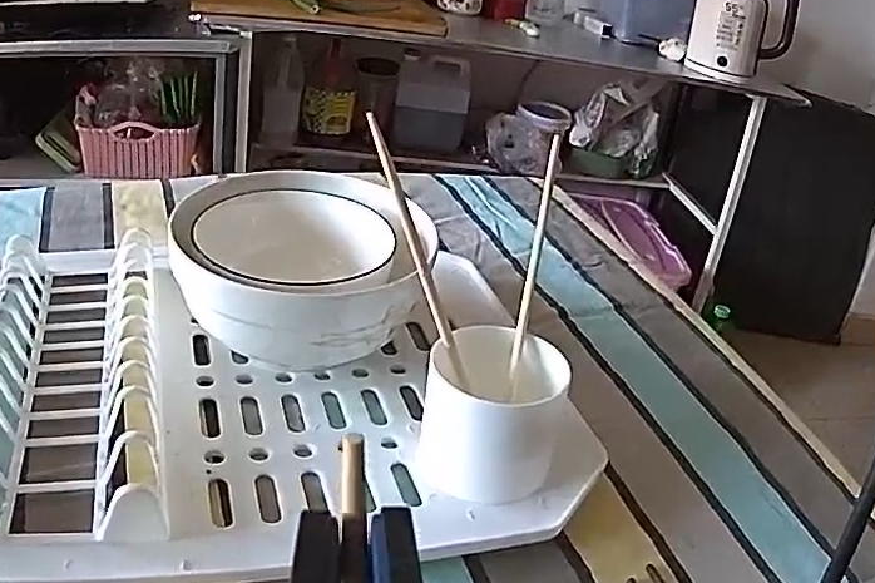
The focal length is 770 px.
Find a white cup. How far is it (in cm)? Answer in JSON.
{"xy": [483, 445], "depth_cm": 34.1}
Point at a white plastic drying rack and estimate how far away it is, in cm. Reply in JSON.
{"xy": [50, 429], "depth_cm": 37.8}
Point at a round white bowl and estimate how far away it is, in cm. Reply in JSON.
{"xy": [287, 326], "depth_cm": 38.7}
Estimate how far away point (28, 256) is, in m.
0.486
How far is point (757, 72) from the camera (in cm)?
138.2
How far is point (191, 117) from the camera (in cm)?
130.3
